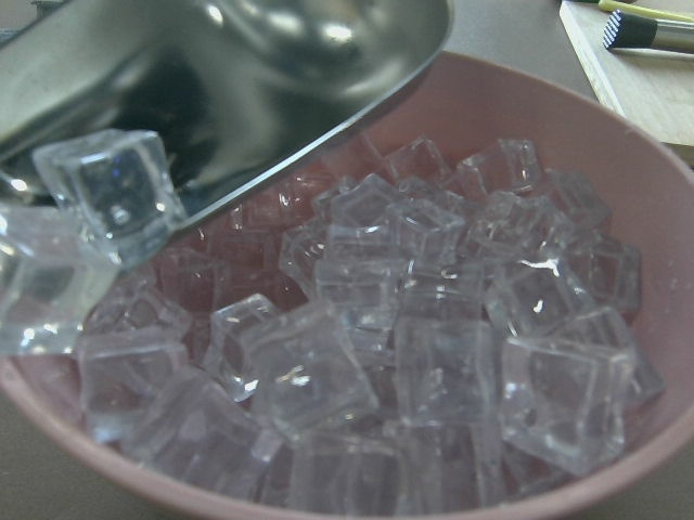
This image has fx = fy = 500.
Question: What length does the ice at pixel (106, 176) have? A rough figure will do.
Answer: 4 centimetres

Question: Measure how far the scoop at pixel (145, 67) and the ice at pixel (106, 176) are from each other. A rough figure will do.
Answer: 7 centimetres

